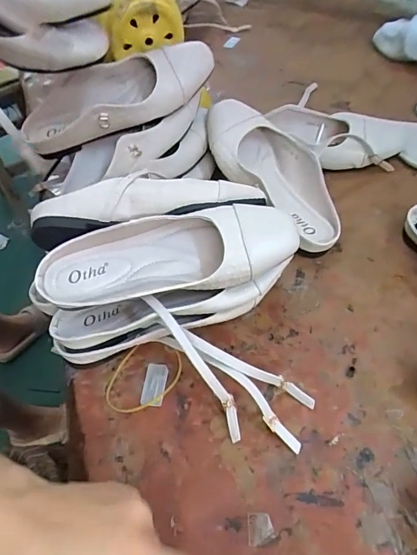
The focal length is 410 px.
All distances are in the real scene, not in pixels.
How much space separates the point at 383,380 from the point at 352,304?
3.27 inches

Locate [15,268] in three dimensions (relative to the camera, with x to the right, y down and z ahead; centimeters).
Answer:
(-71.4, -3.5, 153.0)

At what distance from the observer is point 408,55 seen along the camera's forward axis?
2.192 feet

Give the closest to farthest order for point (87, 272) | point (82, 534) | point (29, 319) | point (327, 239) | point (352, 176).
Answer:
point (82, 534), point (87, 272), point (327, 239), point (352, 176), point (29, 319)

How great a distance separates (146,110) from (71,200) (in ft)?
0.47

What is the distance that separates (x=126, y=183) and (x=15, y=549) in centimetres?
30.0

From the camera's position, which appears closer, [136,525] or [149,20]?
[136,525]

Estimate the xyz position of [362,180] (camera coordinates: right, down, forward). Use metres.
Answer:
(0.197, -0.124, 0.529)

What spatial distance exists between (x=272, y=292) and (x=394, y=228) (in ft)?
0.55

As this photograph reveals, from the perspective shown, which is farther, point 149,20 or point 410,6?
point 410,6

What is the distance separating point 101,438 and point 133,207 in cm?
21.4

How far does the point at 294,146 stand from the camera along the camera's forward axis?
0.49m

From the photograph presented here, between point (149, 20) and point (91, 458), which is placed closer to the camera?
point (91, 458)

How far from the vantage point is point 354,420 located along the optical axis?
0.35 metres

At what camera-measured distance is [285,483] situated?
0.32 meters

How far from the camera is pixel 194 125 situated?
51.2 cm

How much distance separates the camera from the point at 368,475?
32.2 centimetres

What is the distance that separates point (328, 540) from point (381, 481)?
6.0 centimetres

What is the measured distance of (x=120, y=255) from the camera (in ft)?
1.27

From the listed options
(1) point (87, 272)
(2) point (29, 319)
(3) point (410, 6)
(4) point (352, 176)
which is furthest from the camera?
(2) point (29, 319)

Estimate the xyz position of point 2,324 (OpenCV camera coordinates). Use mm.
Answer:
(-588, 136, 1181)

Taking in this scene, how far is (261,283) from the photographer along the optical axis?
14.61 inches

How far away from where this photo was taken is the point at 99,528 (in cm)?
23.9
